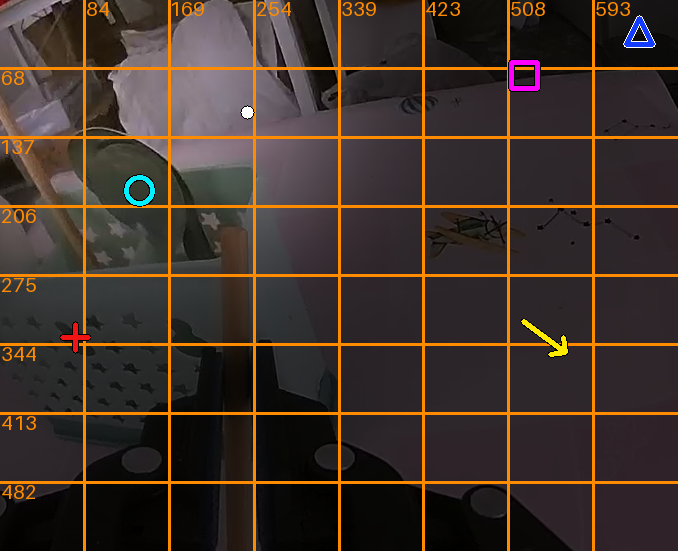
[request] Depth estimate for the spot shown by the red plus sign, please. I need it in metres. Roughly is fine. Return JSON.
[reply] {"result_m": 0.2}
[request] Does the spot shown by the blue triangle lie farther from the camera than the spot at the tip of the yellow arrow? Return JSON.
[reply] {"result": true}
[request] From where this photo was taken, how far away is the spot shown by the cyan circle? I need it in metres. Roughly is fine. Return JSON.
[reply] {"result_m": 0.2}
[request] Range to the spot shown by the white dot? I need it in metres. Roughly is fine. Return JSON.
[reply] {"result_m": 1.5}
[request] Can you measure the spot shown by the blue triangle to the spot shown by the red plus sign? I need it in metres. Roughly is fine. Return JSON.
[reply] {"result_m": 1.9}
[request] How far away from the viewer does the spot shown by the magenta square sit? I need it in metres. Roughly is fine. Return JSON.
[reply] {"result_m": 1.5}
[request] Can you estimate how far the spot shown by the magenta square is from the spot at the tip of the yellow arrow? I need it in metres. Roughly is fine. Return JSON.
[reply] {"result_m": 1.5}
